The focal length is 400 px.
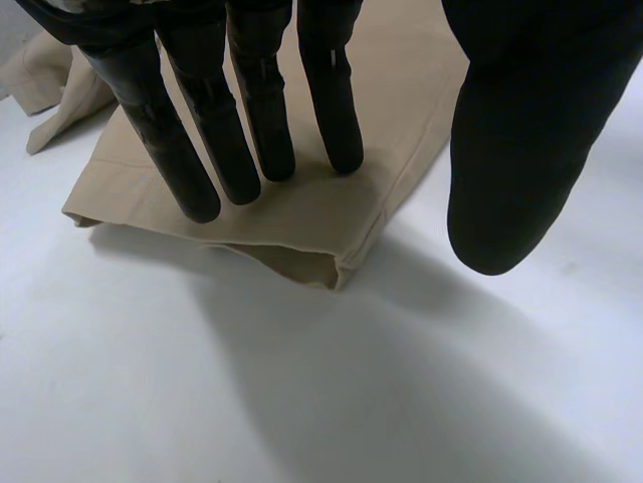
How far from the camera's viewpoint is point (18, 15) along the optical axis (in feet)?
1.897
